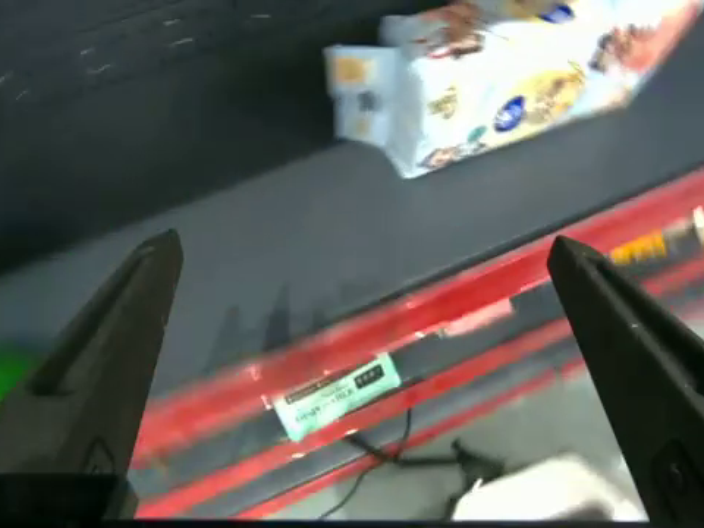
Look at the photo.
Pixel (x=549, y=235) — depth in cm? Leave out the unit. 35.7
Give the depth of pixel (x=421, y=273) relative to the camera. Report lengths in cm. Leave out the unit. 33.9
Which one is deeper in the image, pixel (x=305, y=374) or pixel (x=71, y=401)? pixel (x=305, y=374)
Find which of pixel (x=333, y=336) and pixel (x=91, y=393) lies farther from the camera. pixel (x=333, y=336)
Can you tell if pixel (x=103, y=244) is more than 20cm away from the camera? Yes.
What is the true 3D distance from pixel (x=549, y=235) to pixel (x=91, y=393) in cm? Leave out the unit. 33.9
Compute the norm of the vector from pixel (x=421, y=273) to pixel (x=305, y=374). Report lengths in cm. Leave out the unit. 10.7
